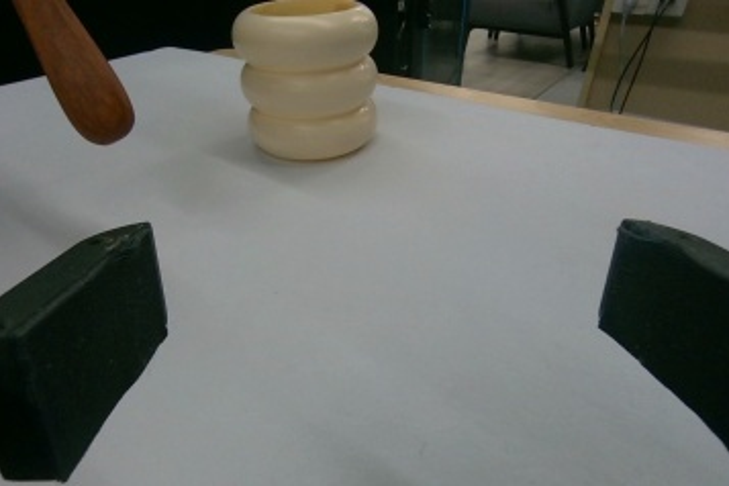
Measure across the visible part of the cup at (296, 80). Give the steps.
Physical span ~ 9.5 cm
Edge pixels: (241, 80), (374, 80)
Apparent span = 374 - 241 = 133 px
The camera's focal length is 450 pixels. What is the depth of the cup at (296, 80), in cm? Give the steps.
Depth = focal length * physical span / apparent span = 450 * 9.5 / 133 = 32.1 cm
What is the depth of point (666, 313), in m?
0.077
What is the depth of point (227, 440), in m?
0.157
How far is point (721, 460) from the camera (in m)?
0.144
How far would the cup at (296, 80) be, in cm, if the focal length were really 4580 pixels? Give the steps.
Depth = focal length * physical span / apparent span = 4580 * 9.5 / 133 = 327.1 cm
